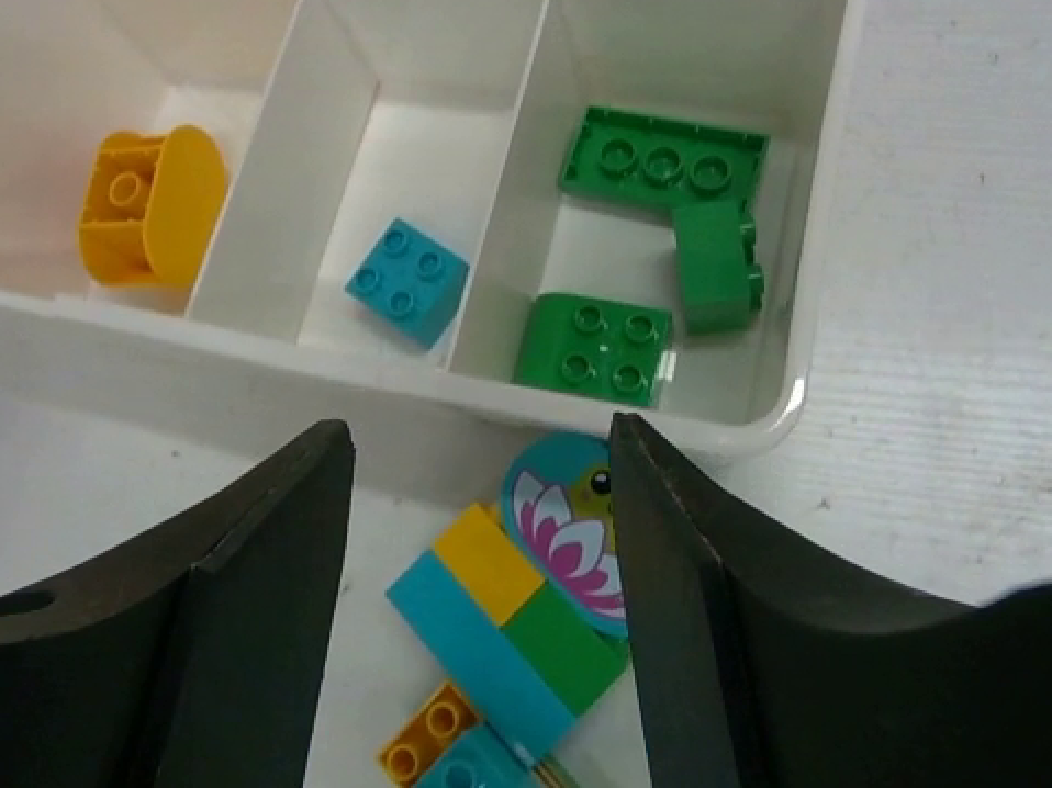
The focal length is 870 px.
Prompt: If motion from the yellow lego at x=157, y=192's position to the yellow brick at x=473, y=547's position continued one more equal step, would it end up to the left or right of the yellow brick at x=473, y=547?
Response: Right.

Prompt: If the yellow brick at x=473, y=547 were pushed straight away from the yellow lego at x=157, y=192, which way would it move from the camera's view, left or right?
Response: Right.

